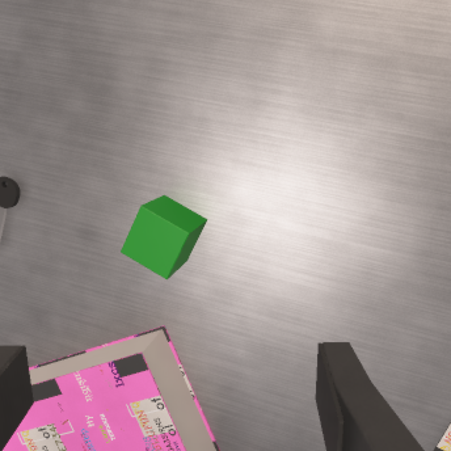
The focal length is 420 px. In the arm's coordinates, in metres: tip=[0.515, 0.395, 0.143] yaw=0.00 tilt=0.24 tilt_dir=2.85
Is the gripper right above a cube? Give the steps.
Cube: pixel (163, 236)
Where the gripper would land: (247, 263)
Gap right in the picture ~ -0.037 m
Gap up in the picture ~ 0.022 m
Picture right, in the arm's axes = (cos(yaw), sin(yaw)) = (cos(0.00), sin(0.00)) = (1.000, 0.000)
Picture up, in the arm's axes = (-sin(yaw), cos(yaw)) = (0.000, 1.000)
Move = gap right * picture right + gap up * picture up = -0.037 * (1.000, 0.000) + 0.022 * (0.000, 1.000) = (-0.037, 0.022) m
Goal = tip + move = (0.515, 0.395) + (-0.037, 0.022) = (0.478, 0.417) m
Distance to move = sqrt((-0.037)**2 + 0.022**2) = 0.043 m
Lined up (within 0.02 m)? 0.043 >= 0.02, so no
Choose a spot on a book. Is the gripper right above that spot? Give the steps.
Book: pixel (110, 430)
Where the gripper would land: (247, 263)
Gap right in the picture ~ -0.073 m
Gap up in the picture ~ -0.095 m
Picture right, in the arm's axes = (cos(yaw), sin(yaw)) = (cos(0.00), sin(0.00)) = (1.000, 0.000)
Picture up, in the arm's axes = (-sin(yaw), cos(yaw)) = (0.000, 1.000)
Move = gap right * picture right + gap up * picture up = -0.073 * (1.000, 0.000) + (-0.095) * (0.000, 1.000) = (-0.073, -0.095) m
Goal = tip + move = (0.515, 0.395) + (-0.073, -0.095) = (0.442, 0.300) m
Distance to move = sqrt((-0.073)**2 + (-0.095)**2) = 0.120 m
Lined up (within 0.02 m)? 0.120 >= 0.02, so no
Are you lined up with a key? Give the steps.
Key: pixel (3, 202)
Where the gripper would land: (247, 263)
Gap right in the picture ~ -0.154 m
Gap up in the picture ~ 0.029 m
Picture right, in the arm's axes = (cos(yaw), sin(yaw)) = (cos(0.00), sin(0.00)) = (1.000, 0.000)
Picture up, in the arm's axes = (-sin(yaw), cos(yaw)) = (0.000, 1.000)
Move = gap right * picture right + gap up * picture up = -0.154 * (1.000, 0.000) + 0.029 * (0.000, 1.000) = (-0.154, 0.029) m
Goal = tip + move = (0.515, 0.395) + (-0.154, 0.029) = (0.361, 0.424) m
Distance to move = sqrt((-0.154)**2 + 0.029**2) = 0.157 m
Lined up (within 0.02 m)? 0.157 >= 0.02, so no
